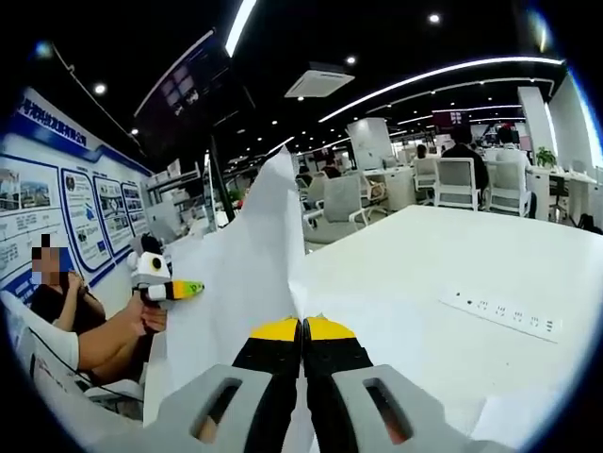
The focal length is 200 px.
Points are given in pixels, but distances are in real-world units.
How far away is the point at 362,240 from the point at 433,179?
3045 mm

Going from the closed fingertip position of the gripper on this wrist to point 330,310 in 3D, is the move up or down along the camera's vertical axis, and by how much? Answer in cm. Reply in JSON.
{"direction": "down", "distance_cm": 10.6}

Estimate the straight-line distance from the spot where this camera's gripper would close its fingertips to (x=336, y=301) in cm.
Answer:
28.9

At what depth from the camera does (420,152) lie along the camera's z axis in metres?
2.966

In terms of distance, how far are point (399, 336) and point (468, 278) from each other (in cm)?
21.7

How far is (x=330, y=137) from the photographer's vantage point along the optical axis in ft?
18.443

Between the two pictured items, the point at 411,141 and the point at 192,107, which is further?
the point at 411,141

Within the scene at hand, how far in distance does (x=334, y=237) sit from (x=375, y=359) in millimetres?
1640

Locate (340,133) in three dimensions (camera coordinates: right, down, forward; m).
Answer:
(1.206, -2.981, 5.604)

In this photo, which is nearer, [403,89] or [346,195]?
[346,195]

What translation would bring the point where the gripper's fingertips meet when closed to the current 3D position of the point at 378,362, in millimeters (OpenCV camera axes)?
(98, 135, 93)

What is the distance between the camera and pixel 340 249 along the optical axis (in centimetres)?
64.6

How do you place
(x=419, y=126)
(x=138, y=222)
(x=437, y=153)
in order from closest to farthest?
(x=138, y=222) → (x=437, y=153) → (x=419, y=126)

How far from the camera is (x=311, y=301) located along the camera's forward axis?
16.40 inches

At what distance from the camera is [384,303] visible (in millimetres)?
343

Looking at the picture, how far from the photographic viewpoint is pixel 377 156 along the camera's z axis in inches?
198.24

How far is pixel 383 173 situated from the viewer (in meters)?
3.329

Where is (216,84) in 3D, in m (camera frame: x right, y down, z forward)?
(-0.279, -0.471, 0.474)

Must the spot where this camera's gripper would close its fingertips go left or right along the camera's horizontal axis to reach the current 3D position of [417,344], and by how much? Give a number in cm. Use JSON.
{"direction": "right", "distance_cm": 16.3}

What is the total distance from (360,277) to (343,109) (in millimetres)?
5058

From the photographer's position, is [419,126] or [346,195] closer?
[346,195]

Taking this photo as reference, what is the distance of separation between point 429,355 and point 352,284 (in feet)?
0.837

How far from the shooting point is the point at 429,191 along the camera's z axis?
3.130m

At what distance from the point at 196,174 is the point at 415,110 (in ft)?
22.530

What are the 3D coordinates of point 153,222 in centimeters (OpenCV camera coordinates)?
(-316.2, -14.9, 335.4)

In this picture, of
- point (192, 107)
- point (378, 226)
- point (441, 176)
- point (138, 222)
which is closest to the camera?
point (192, 107)

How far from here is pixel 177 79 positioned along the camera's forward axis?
0.460 meters
